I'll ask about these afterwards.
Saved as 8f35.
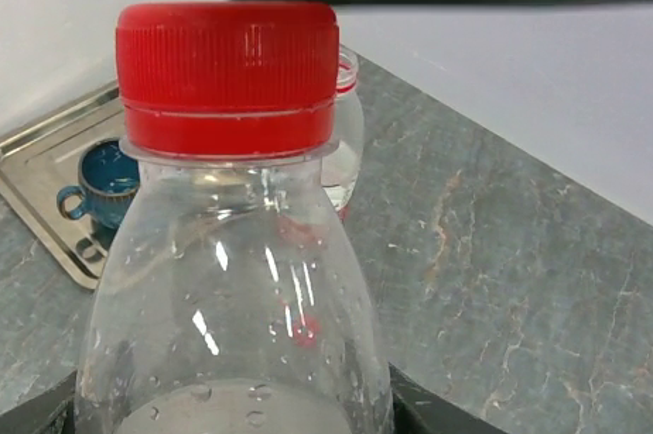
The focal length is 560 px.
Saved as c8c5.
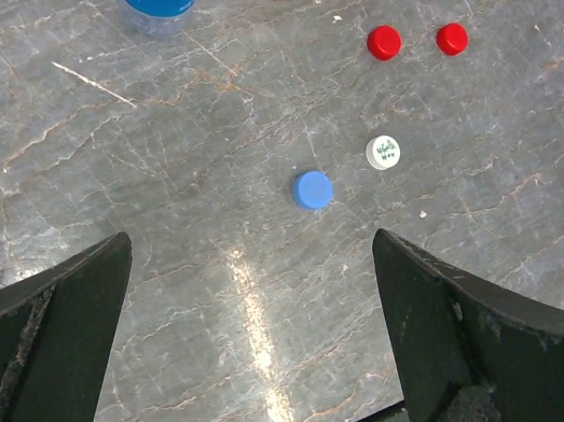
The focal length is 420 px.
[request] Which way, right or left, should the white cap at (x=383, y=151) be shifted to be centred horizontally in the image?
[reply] left
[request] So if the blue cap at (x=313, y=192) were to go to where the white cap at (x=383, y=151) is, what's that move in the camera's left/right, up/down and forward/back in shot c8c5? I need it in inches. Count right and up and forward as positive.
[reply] 2.6, 1.5, 1.1
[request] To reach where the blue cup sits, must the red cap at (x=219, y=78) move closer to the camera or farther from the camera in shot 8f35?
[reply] farther
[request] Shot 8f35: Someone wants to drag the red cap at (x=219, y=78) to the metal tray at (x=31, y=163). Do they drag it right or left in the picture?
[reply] left
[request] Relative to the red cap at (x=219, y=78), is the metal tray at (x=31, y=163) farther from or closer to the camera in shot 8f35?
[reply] farther
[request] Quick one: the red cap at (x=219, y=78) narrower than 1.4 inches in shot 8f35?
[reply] yes
